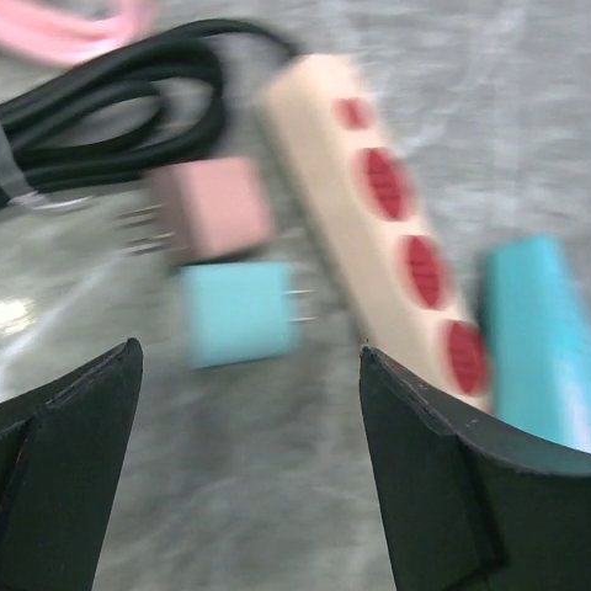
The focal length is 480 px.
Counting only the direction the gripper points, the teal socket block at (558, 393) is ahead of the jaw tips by 2.2 cm.
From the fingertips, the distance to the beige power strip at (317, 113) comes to 11.9 cm.
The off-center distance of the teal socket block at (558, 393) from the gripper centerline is 13.3 cm to the right.
